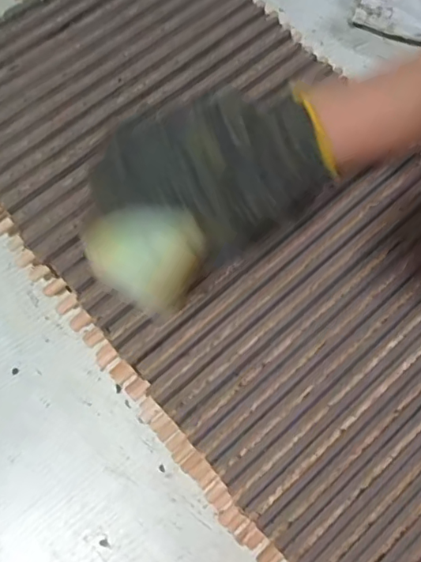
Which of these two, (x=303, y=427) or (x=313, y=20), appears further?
(x=313, y=20)

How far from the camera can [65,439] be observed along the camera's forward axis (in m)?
0.412

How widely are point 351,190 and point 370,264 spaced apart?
2.46 inches

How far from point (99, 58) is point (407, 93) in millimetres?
272

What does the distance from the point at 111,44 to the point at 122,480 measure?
359 mm

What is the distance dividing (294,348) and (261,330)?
2.8cm

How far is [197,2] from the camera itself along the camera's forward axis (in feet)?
1.523

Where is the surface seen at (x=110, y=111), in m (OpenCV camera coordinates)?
(-0.083, -0.141, 0.432)

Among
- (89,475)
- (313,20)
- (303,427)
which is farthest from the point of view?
(313,20)

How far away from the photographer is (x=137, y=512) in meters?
0.399

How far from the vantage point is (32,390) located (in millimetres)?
422

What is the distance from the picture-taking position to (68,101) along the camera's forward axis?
434mm

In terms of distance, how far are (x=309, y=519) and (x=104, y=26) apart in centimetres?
42.6

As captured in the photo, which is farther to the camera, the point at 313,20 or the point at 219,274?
the point at 313,20

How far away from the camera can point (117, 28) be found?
1.498 feet

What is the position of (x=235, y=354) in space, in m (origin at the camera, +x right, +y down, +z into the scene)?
(0.018, 0.052, 0.381)

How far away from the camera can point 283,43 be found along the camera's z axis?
45.2 centimetres

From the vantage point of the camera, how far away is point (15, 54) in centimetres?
44.5

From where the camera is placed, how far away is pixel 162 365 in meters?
0.379

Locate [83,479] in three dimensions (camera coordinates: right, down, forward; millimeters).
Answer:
(-95, 147, 405)

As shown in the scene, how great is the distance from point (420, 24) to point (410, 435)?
38.4 centimetres

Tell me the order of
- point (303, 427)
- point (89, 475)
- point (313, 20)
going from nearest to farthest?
1. point (303, 427)
2. point (89, 475)
3. point (313, 20)
